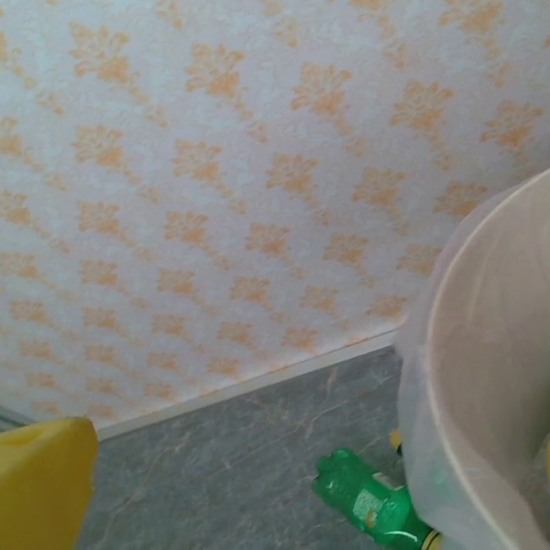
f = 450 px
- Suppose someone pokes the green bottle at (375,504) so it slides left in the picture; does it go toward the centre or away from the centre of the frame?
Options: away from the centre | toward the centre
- toward the centre
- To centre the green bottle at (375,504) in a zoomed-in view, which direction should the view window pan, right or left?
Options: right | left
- right
